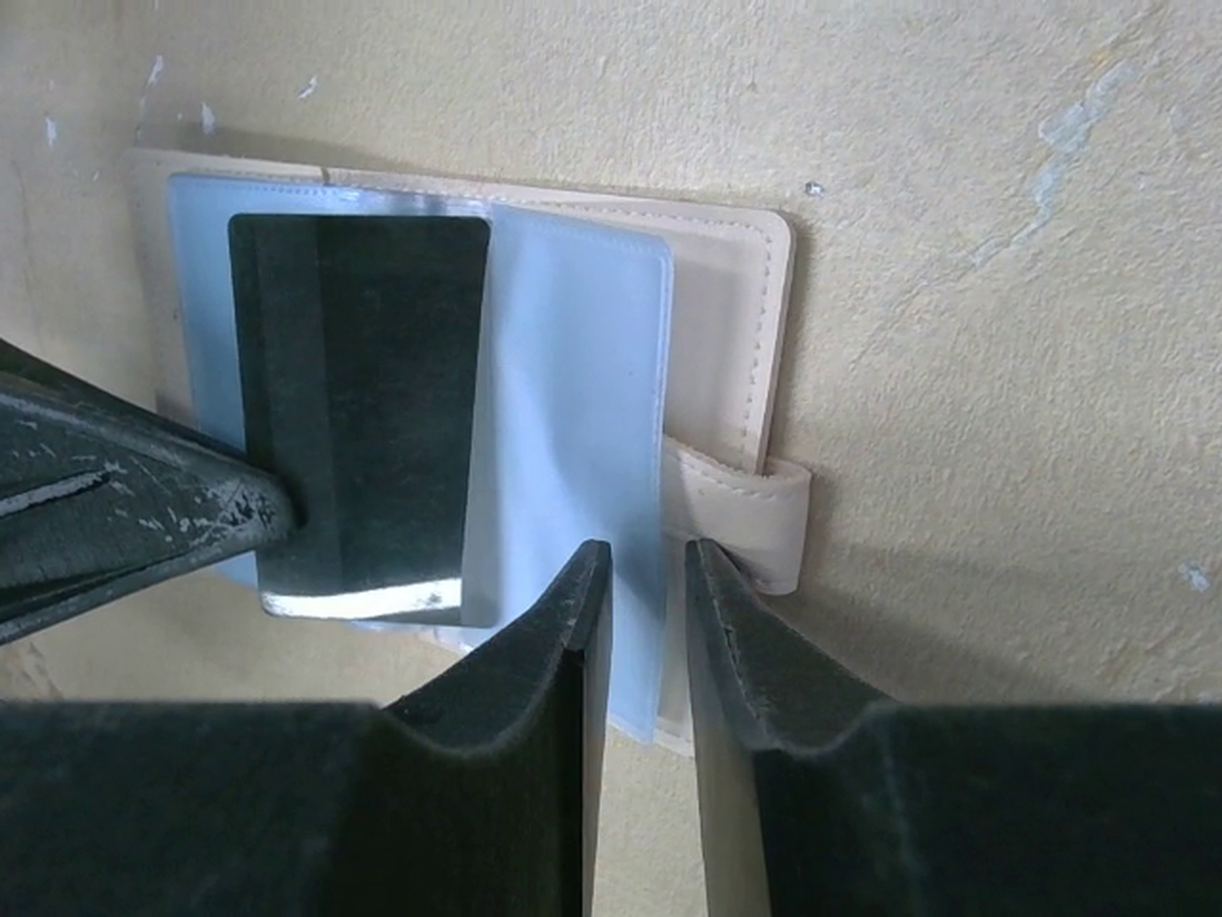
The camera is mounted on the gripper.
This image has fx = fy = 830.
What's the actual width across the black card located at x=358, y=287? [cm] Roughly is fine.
5 centimeters

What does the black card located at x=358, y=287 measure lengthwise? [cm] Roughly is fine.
8 centimeters

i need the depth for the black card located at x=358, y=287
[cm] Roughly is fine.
16 centimeters

